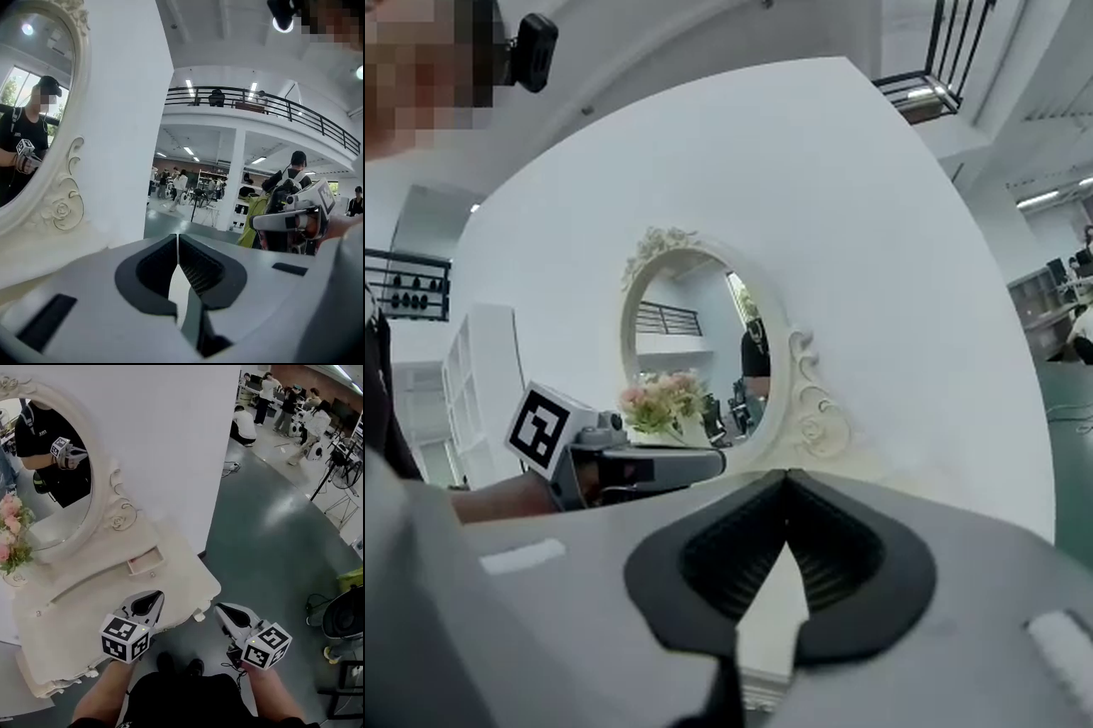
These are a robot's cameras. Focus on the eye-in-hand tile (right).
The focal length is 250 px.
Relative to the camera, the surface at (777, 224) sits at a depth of 58.3 cm.
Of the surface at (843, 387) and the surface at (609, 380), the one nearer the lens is the surface at (843, 387).
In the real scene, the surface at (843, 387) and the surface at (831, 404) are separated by 4.9 cm, point to point.
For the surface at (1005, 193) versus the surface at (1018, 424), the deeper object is the surface at (1005, 193).
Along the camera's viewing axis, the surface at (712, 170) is 65.6 cm out.
